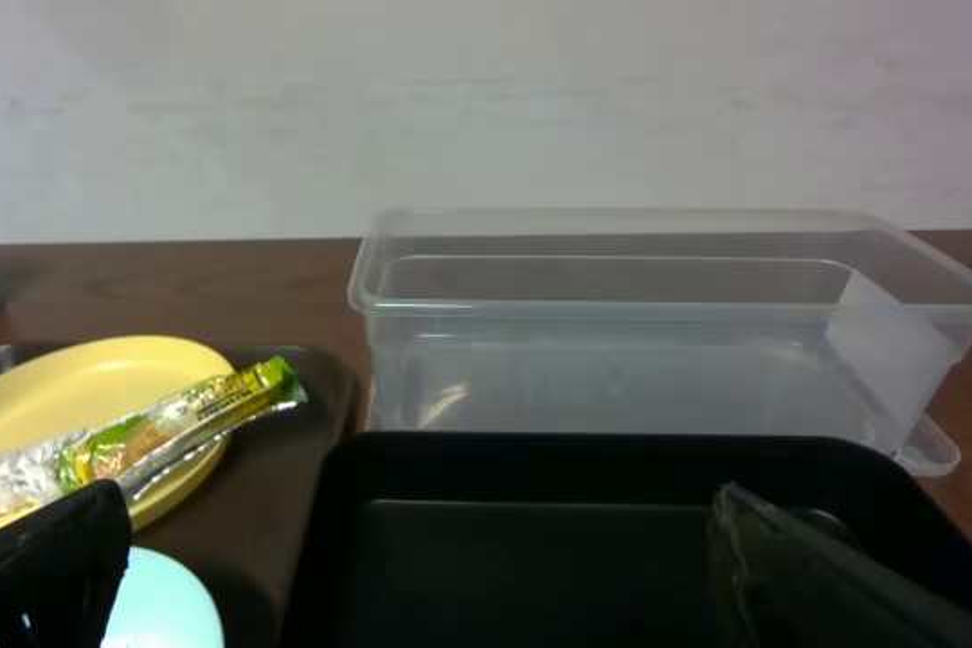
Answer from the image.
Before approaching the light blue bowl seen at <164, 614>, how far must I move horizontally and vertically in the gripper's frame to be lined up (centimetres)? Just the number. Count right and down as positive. [-9.6, 12.8]
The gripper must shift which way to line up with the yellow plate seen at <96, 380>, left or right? left
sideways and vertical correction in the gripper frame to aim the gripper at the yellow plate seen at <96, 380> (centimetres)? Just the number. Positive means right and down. [-21.9, 13.4]
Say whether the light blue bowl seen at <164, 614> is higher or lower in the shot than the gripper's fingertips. lower
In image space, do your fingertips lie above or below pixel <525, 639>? above
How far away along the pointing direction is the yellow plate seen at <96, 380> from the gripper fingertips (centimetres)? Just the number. 27.7
